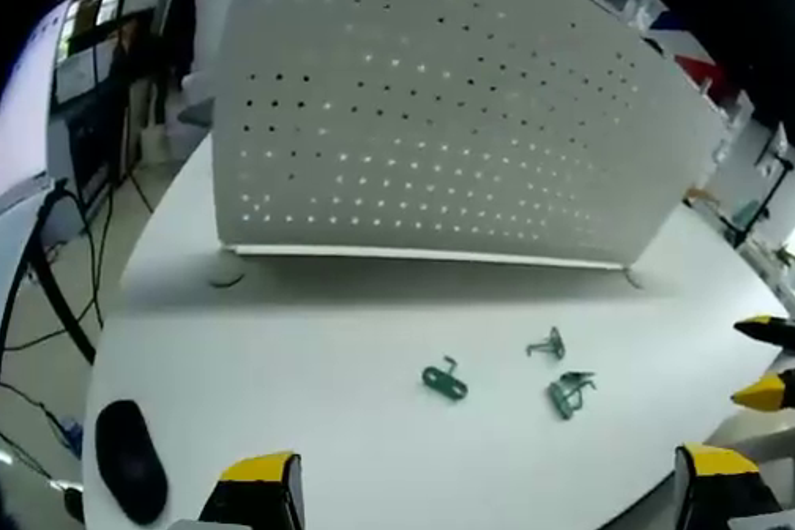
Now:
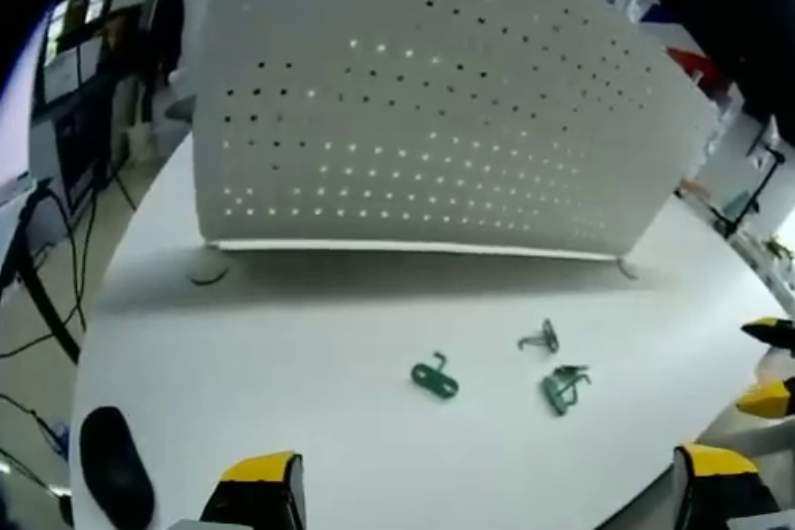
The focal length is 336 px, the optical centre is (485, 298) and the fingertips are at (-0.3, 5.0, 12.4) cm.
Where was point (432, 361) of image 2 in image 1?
[442, 365]
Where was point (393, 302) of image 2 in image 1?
[405, 308]
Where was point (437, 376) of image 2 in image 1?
[447, 379]
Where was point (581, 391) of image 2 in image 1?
[586, 397]
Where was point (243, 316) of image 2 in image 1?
[259, 318]
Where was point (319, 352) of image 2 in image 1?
[333, 355]
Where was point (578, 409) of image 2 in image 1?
[582, 413]
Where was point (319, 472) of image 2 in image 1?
[323, 470]
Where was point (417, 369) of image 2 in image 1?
[427, 372]
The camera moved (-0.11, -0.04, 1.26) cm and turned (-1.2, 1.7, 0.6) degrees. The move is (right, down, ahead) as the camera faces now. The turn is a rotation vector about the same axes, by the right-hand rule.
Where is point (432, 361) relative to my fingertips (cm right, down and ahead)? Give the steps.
Same point in image 1: (442, 365)
Lens distortion: small
Corrected for the turn = (442, 365) rotated by (1.2, -1.7, -0.6) degrees = (433, 358)
Shift in y = 358 - 361 = -3 px, too small to triangulate
Depth by eye ≈ 31.6 cm
Right of the camera ≈ -5.1 cm
Down from the camera ≈ 6.1 cm
From the fingertips = (right, down, depth) - fingertips = (-5.1, 6.1, 31.6) - (-0.3, 5.0, 12.4) = (-4.8, 1.1, 19.2) cm
Between the fingers? no
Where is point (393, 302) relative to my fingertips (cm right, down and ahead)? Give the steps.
Same point in image 1: (405, 308)
Lens distortion: small
Corrected for the turn = (405, 308) rotated by (1.2, -1.7, -0.6) degrees = (394, 302)
Shift in x = 394 - 393 = 1 px, too small to triangulate
Depth by eye ≈ 34.9 cm
Right of the camera ≈ -9.8 cm
Down from the camera ≈ 0.4 cm
From the fingertips = (right, down, depth) - fingertips = (-9.8, 0.4, 34.9) - (-0.3, 5.0, 12.4) = (-9.5, -4.6, 22.5) cm
Between the fingers? no
